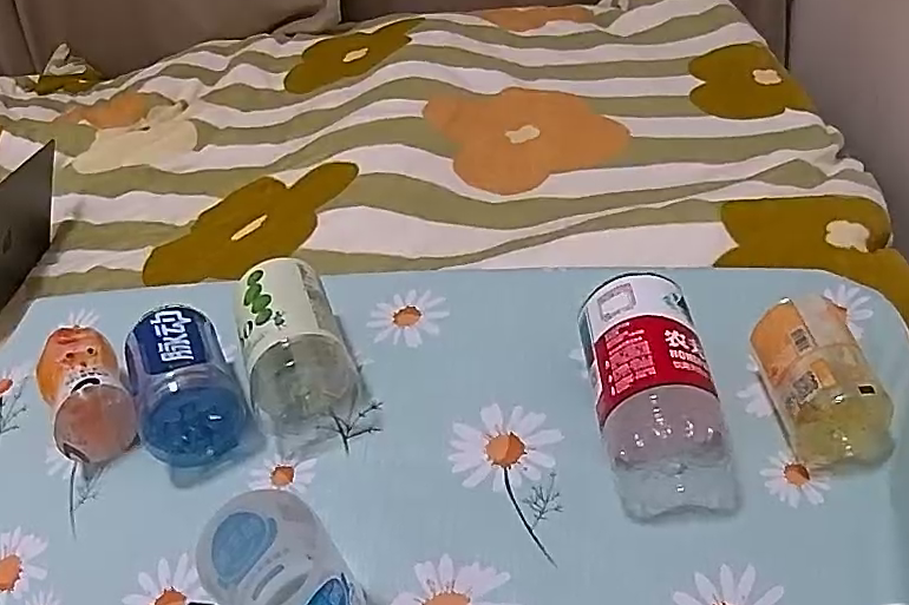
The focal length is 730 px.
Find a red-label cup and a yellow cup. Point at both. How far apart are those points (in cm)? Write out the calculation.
Red-label cup: pixel (658, 390), depth ~ 35.5 cm
Yellow cup: pixel (823, 373), depth ~ 36.1 cm
Offset in the image plane ~ 9.1 cm
Depth offset = 36.1 - 35.5 = 0.6 cm
Total distance = sqrt(offset in the image plane**2 + depth offset**2) = sqrt(9.1**2 + 0.6**2) = 9.1 cm
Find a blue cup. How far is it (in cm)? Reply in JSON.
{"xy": [185, 385], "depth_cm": 37.2}
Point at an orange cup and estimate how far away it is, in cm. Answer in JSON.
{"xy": [85, 390], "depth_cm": 37.9}
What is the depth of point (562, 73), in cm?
111.8
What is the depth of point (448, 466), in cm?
40.3
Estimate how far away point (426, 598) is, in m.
0.349
